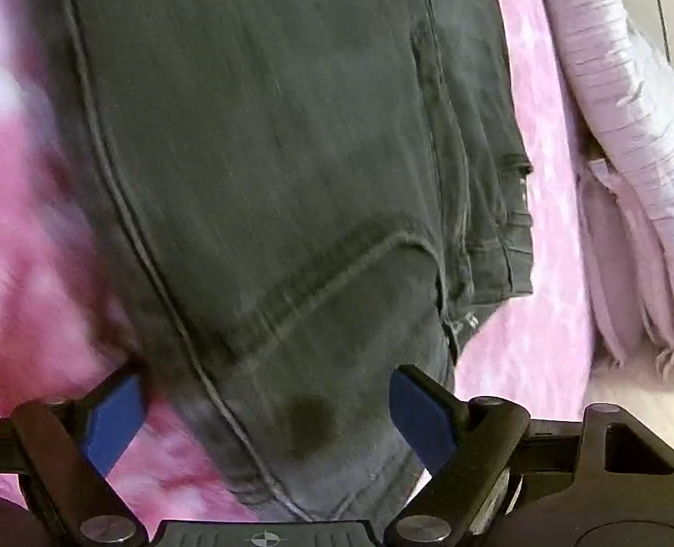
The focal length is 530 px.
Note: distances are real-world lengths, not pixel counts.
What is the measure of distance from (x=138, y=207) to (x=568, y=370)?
2.856ft

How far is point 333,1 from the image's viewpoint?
0.693ft

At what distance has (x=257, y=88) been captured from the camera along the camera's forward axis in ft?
0.56

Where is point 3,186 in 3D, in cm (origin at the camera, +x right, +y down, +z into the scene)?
(-8.0, -2.0, 11.0)

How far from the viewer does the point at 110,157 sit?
0.13 m

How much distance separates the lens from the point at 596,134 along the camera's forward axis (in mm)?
762

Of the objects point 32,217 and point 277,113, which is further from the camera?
point 277,113

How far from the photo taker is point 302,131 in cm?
19.1

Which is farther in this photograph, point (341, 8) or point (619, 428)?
point (341, 8)

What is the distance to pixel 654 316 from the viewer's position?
847 mm

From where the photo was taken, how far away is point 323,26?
0.20m

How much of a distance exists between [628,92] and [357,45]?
680mm

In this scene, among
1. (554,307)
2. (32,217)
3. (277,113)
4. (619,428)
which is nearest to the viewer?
(619,428)

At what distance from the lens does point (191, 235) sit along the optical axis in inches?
5.81

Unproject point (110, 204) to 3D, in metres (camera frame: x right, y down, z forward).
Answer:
(-0.058, -0.018, 0.129)

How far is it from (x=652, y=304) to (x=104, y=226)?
37.32 inches

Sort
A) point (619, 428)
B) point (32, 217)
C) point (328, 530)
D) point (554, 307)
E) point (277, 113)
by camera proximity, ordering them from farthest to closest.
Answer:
point (554, 307), point (277, 113), point (32, 217), point (619, 428), point (328, 530)

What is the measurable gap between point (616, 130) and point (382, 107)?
2.189ft

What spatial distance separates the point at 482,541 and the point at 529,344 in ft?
1.90

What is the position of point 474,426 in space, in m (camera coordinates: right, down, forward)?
(0.026, 0.028, 0.094)

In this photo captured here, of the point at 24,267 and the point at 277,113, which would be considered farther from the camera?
the point at 277,113

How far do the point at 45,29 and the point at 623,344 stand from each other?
1.06 m

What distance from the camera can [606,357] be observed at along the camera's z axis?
97.3 centimetres
